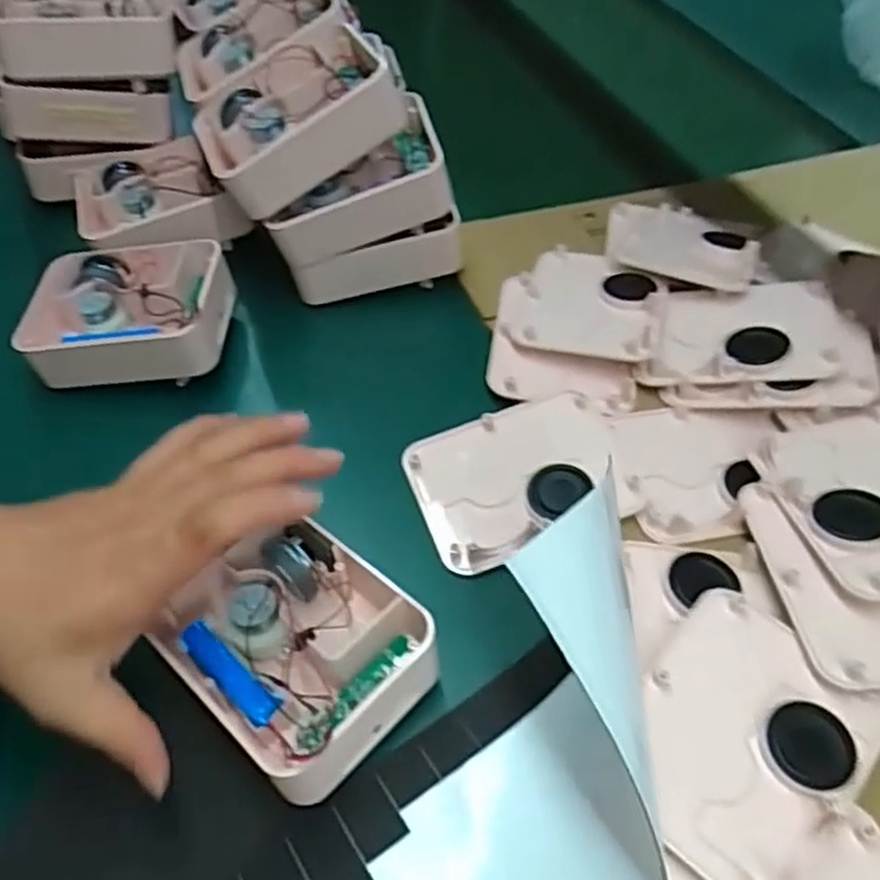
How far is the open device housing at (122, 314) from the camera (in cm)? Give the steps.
Edge pixels: (14, 330), (234, 309)
Physical span ≈ 15.1 cm
Apparent span = √((234 - 14)² + (330 - 309)²) = 221 px
Focal length ≈ 750 px
Depth = focal length · physical span / apparent span = 750 · 15.1 / 221 = 51.2 cm
